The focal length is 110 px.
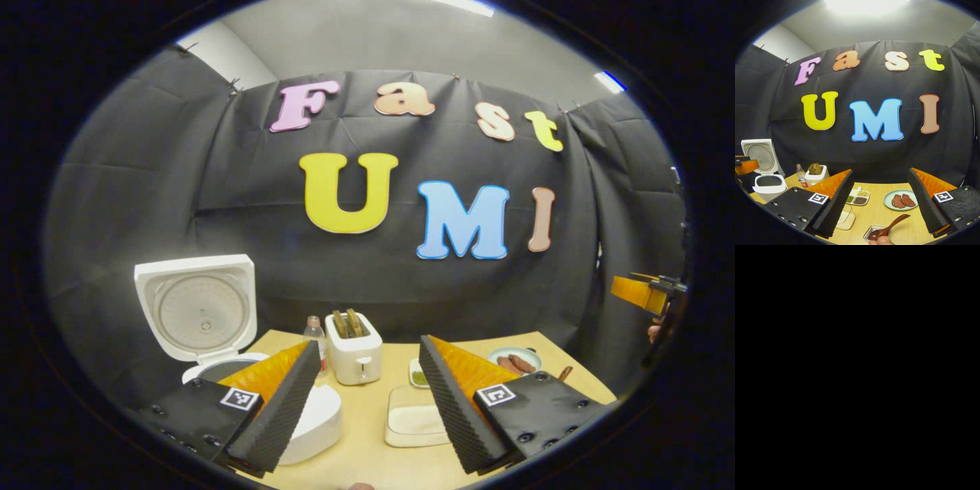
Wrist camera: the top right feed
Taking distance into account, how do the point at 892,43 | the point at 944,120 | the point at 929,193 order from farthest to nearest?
the point at 892,43 > the point at 944,120 > the point at 929,193

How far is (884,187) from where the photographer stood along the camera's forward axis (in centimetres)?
53.3

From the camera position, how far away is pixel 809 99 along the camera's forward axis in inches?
30.55

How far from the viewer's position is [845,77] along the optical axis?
0.74 meters

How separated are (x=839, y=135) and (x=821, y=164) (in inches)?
11.35

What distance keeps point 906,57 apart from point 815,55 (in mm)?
833

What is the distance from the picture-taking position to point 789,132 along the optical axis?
2.602ft

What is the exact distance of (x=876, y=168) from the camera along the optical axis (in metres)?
0.62

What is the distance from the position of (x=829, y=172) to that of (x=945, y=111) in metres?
0.94

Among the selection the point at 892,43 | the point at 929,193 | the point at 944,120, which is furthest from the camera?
the point at 892,43

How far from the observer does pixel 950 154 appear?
497 mm

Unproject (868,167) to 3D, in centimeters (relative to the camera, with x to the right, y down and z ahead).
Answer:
(5.9, 31.9, 63.4)

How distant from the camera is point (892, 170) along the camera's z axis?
59.8 centimetres

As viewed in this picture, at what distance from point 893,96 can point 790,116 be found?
0.82 meters

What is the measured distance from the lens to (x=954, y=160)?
0.47 metres

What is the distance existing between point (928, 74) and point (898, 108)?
0.39 meters

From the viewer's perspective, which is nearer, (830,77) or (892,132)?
(892,132)

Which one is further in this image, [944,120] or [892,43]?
[892,43]

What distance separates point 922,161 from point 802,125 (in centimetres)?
91.1

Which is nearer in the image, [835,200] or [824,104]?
[835,200]

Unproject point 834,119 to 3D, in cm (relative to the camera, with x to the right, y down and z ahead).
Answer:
(-15.6, -2.4, 71.3)

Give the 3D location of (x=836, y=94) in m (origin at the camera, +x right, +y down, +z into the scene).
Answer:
(-0.154, -0.218, 0.731)

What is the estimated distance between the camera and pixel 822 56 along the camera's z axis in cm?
83.3
